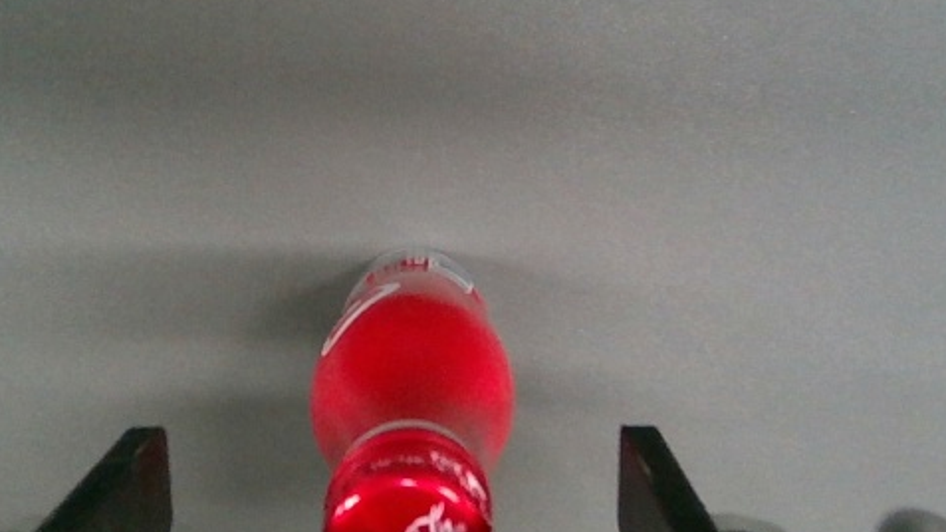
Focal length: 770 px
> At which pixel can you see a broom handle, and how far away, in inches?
not in frame
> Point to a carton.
no carton visible
> Find the bottle and give the pixel.
(405, 465)
